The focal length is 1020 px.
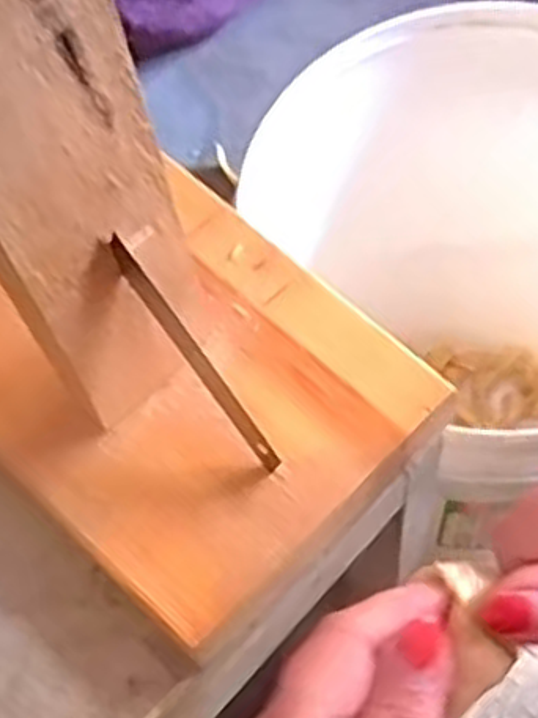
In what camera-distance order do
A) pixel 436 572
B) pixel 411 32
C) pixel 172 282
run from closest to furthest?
pixel 436 572, pixel 172 282, pixel 411 32

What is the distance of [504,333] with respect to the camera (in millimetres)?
890

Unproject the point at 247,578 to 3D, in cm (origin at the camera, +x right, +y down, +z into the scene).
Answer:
(-0.8, 7.9, 35.9)

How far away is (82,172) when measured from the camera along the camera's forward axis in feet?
1.008

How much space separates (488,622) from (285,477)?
0.127 m

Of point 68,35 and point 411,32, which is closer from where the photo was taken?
point 68,35

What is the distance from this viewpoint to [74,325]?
1.117 ft

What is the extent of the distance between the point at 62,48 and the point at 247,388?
0.491 feet

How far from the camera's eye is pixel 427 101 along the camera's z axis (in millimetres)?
724

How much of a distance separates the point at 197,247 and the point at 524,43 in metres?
0.331

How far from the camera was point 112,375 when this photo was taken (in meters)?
0.373

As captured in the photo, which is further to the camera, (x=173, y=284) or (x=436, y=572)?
(x=173, y=284)

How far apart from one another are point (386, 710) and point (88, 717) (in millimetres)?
148

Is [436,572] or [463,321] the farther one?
[463,321]

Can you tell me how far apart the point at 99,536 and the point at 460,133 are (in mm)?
463

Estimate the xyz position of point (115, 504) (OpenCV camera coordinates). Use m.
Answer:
(-0.056, 0.055, 0.378)

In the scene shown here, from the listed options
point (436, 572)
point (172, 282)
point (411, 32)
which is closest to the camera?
point (436, 572)

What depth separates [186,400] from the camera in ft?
1.298

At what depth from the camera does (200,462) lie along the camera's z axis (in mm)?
384

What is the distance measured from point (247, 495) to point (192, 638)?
0.057 meters

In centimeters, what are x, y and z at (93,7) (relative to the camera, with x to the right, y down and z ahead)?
(-4.3, -8.4, 27.9)

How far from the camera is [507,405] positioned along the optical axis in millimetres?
897

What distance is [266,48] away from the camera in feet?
3.707
